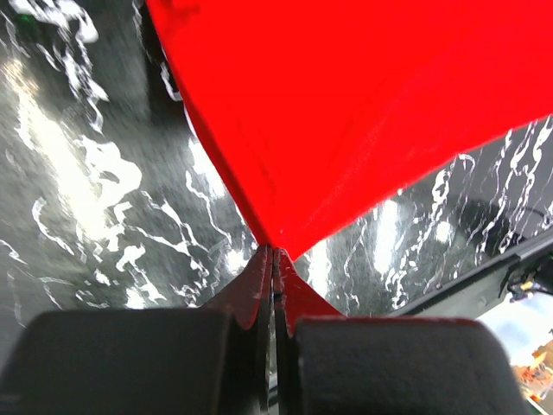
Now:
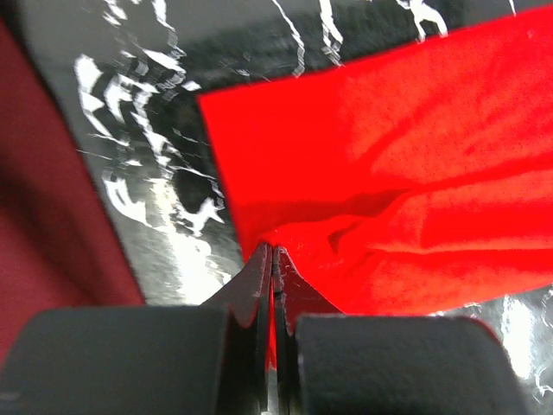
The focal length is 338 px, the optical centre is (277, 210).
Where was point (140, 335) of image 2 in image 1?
on the gripper
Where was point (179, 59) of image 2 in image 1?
out of view
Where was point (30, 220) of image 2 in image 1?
out of view
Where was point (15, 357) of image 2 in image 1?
on the gripper
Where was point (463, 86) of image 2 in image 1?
out of view
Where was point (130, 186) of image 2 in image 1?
out of view
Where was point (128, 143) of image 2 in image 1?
out of view
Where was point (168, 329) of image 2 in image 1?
on the gripper
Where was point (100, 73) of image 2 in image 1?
out of view
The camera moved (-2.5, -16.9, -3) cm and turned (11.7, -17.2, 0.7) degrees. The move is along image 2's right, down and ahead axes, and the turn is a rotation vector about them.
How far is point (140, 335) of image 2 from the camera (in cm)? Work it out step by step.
Same point in image 1: it moves with the camera, so can't triangulate
Depth ~ 3.3 cm
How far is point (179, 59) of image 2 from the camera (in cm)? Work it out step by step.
Same point in image 1: out of view, so can't triangulate
Depth ~ 15.4 cm
